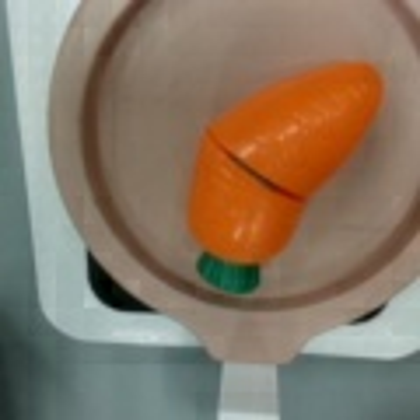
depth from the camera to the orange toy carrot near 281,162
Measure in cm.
approx. 13.6 cm
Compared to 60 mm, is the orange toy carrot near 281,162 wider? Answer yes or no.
no
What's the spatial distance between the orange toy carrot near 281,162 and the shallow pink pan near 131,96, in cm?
approx. 6.0 cm
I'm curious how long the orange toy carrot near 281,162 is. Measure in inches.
approx. 2.4 in
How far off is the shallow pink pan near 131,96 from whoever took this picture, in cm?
approx. 16.8 cm
